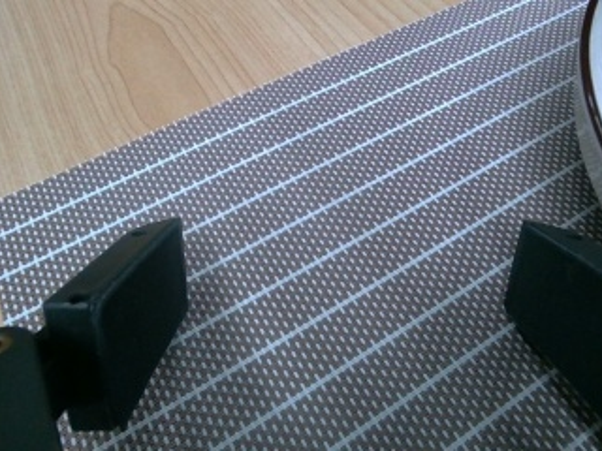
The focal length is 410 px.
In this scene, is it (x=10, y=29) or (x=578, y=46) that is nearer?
(x=578, y=46)

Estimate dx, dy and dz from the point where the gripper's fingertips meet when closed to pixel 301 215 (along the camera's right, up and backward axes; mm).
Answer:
(-10, 9, -1)

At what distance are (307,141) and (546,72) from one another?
0.284ft

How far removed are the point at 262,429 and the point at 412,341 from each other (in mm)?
40

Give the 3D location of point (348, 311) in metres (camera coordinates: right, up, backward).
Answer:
(0.012, -0.021, -0.101)

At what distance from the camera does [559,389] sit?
0.092 meters

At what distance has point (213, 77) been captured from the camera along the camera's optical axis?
0.140 m

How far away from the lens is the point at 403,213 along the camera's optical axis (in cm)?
11.3

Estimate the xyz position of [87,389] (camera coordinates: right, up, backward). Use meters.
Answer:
(-0.034, -0.026, -0.064)

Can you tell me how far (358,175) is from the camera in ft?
0.392

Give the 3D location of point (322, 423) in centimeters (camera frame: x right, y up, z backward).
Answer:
(0.5, -4.4, -9.0)

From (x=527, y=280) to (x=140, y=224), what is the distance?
9.6 centimetres

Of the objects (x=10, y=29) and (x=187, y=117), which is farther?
(x=10, y=29)

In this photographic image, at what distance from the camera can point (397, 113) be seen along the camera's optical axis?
0.427ft

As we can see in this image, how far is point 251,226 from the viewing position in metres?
0.113

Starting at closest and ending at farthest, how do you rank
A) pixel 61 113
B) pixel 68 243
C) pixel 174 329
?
pixel 174 329 < pixel 68 243 < pixel 61 113

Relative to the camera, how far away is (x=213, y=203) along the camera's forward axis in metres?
0.116

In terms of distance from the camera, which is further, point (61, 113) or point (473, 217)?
point (61, 113)

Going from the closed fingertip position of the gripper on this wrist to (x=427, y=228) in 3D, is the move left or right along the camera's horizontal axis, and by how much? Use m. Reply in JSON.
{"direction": "right", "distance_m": 0.024}

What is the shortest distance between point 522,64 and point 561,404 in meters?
0.109

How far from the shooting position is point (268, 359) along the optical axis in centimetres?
9.6

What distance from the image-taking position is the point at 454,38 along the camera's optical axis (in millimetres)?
146

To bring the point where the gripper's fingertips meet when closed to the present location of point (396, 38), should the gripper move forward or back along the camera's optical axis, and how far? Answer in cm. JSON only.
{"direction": "forward", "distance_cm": 3.5}

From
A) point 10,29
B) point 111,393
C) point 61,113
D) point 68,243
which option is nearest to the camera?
point 111,393

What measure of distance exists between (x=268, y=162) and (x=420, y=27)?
81 mm

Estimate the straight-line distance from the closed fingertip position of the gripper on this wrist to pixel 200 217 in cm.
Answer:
3.9
